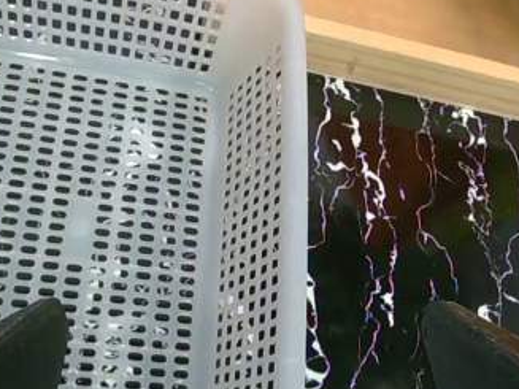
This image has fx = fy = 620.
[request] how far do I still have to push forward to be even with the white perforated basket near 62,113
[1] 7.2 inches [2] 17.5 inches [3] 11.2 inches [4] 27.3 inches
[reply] 3
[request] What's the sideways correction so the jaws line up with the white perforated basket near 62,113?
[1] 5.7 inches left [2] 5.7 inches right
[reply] 1
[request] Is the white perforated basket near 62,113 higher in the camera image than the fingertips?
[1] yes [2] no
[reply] 1
